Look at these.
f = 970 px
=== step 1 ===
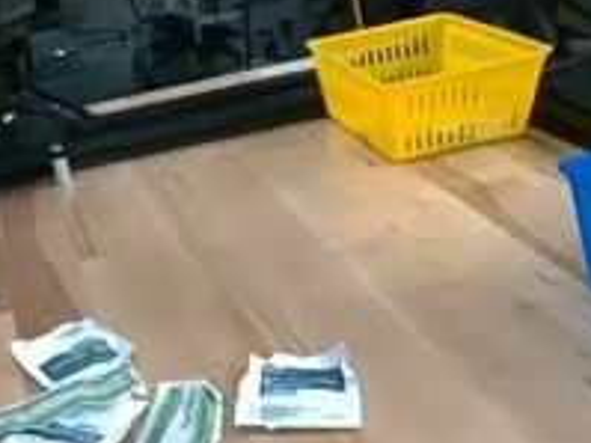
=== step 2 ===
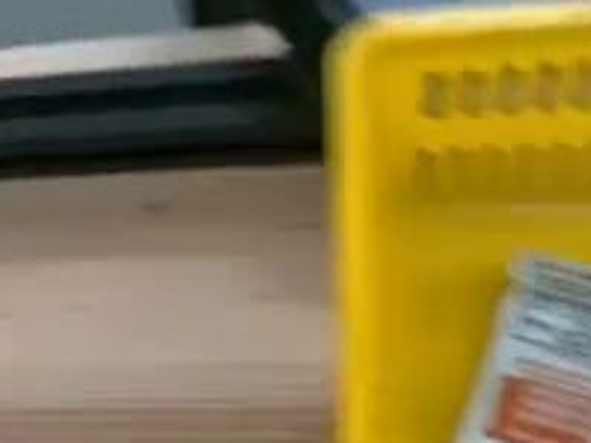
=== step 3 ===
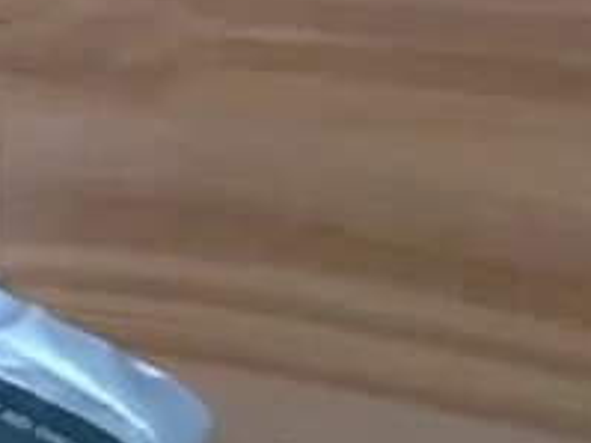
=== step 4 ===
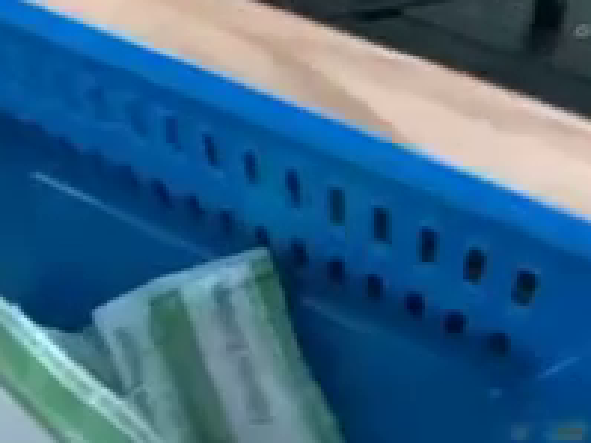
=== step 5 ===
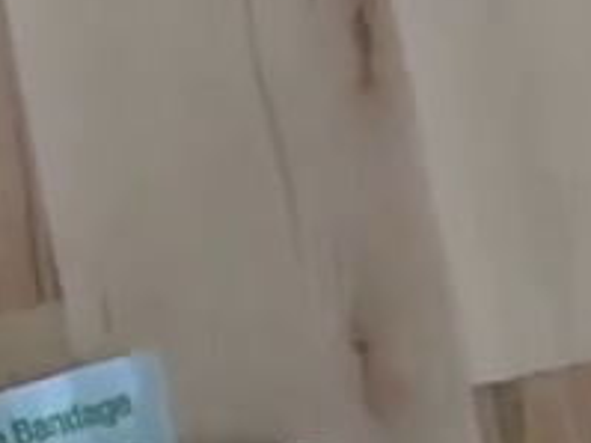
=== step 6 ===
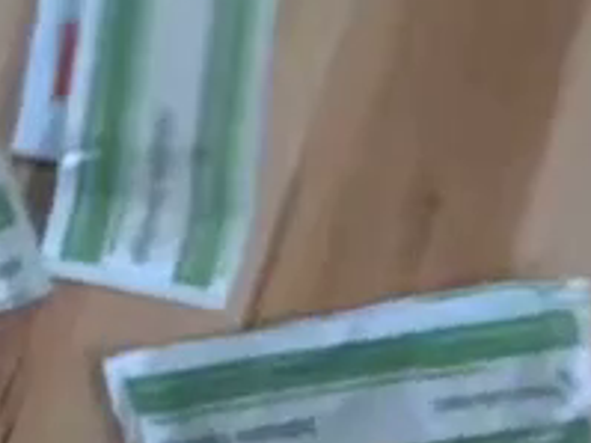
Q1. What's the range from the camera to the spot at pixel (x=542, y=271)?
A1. I'd say 19.6 cm.

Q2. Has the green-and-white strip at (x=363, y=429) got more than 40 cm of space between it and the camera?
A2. No

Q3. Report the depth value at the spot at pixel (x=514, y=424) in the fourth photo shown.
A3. I'd estimate 16.8 cm.

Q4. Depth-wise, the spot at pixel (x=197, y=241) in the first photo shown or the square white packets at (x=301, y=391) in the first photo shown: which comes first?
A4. Going with the square white packets at (x=301, y=391) in the first photo shown.

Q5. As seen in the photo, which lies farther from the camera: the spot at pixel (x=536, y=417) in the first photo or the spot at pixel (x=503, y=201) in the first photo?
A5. Farther: the spot at pixel (x=503, y=201) in the first photo

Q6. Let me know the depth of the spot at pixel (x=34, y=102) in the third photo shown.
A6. About 10.7 cm.

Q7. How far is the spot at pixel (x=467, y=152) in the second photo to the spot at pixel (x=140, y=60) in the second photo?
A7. Roughly 8.3 cm in a straight line.

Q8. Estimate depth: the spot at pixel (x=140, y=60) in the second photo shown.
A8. It's 25.2 cm away.

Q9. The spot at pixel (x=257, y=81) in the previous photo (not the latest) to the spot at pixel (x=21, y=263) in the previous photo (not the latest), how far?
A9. Just about 3.1 cm.

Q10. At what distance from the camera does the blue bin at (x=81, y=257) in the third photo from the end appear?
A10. Somewhere near 19.1 cm.

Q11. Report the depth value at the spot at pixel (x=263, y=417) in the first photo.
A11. I'd estimate 39.7 cm.

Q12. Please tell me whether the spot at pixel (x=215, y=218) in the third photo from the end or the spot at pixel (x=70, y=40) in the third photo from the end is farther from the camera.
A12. The spot at pixel (x=215, y=218) in the third photo from the end is the farther one.

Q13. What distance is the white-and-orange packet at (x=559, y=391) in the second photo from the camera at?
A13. I'd say 22.4 cm.

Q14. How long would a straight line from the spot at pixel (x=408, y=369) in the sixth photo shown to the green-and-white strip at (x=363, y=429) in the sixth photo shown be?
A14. Somewhere around 1.4 cm.

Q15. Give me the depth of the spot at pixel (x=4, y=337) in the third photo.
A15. Close to 11.0 cm.

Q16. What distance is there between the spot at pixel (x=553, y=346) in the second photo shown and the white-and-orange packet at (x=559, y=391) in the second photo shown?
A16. About 1.0 cm apart.

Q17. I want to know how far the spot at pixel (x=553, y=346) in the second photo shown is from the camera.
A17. Estimated at 22.8 cm.

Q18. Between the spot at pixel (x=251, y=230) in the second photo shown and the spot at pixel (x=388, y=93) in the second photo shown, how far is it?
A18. The distance is about 5.2 cm.

